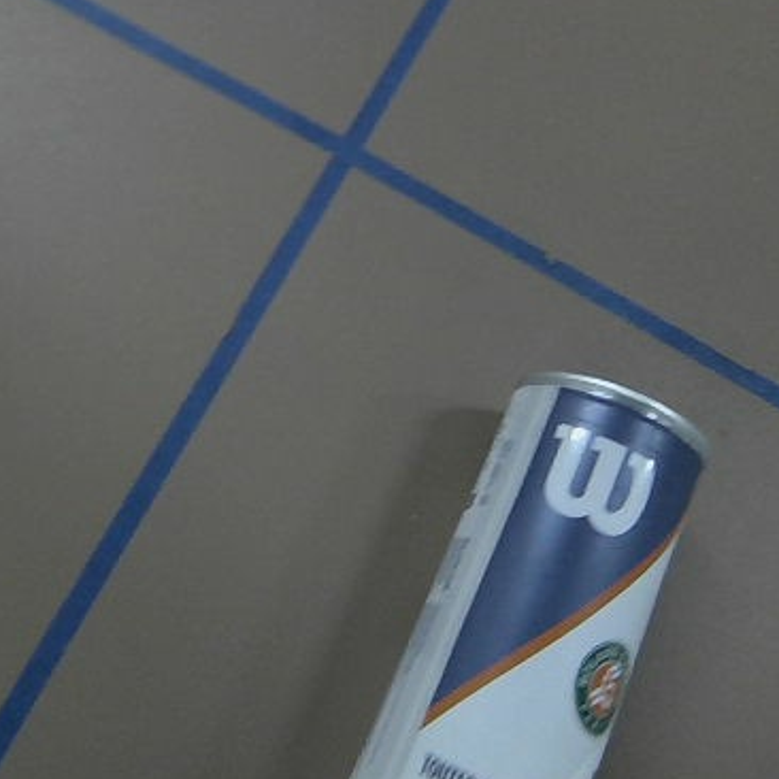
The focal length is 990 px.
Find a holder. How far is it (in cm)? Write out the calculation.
Position in the image: (545, 635)
Opposite edges: (433, 584), (632, 669)
Span in pixels = sqrt((632 - 433)^2 + (669 - 584)^2) = 216 px
Physical span ≈ 7.2 cm
Depth = focal length * physical span / span in pixels = 990 * 7.2 / 216 = 33.0 cm
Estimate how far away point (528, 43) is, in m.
0.483
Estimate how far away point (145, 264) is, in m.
0.426
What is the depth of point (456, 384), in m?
0.427
